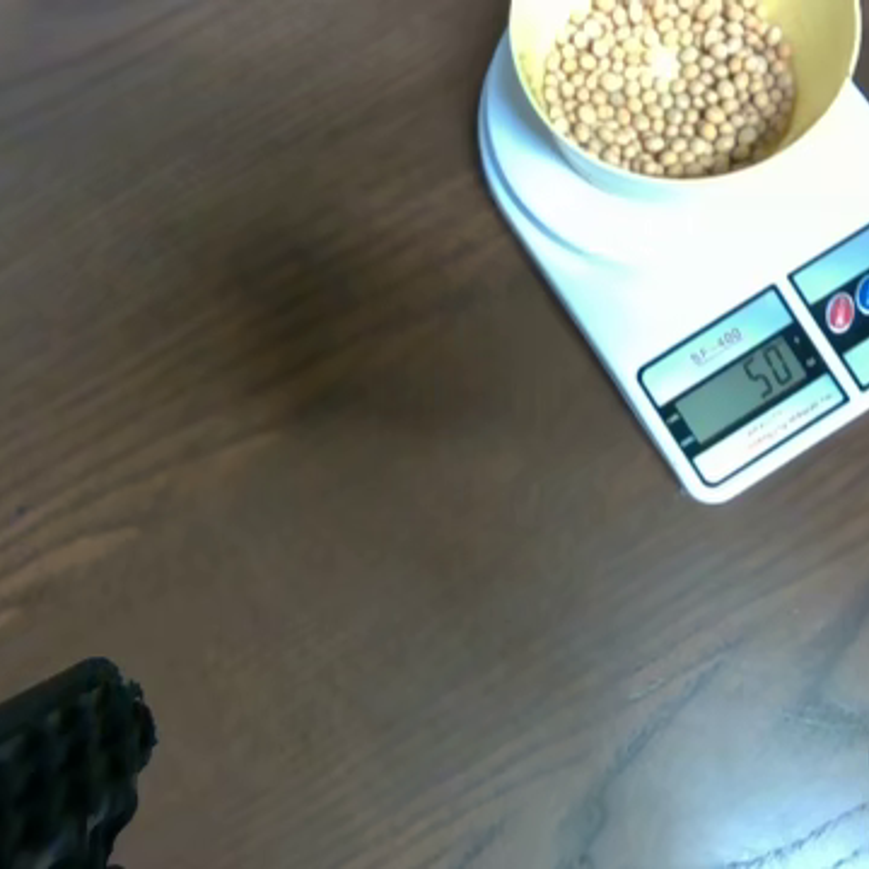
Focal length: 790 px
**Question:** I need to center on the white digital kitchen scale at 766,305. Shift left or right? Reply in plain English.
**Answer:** Right, no doubt.

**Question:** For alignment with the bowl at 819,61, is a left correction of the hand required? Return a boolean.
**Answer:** False

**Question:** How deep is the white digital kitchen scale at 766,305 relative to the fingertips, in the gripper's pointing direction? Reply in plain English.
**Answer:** Estimated 233 mm.

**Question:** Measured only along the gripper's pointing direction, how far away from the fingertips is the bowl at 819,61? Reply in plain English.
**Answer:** The bowl at 819,61: 246 mm.

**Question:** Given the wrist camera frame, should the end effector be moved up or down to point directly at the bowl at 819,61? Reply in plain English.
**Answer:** Up, in the camera frame.

